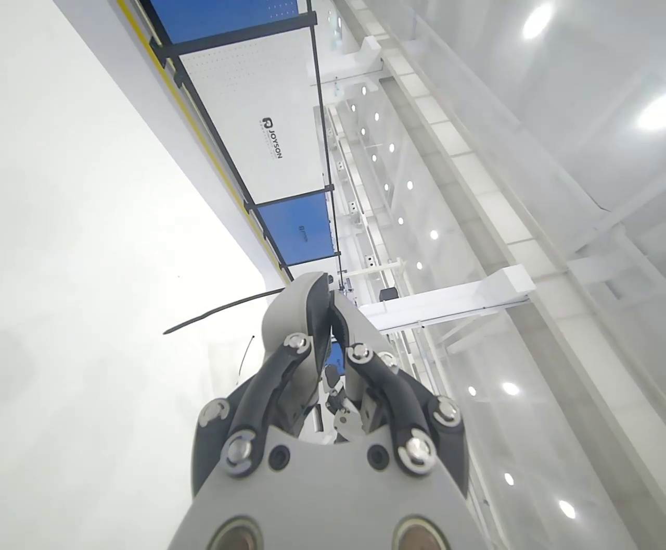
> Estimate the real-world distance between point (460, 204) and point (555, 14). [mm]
2193mm
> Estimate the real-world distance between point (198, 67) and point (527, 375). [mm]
4543mm
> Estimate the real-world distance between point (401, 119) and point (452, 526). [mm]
6151mm
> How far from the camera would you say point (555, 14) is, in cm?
259.1cm
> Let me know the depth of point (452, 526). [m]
0.048m
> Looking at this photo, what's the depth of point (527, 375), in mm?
3074mm
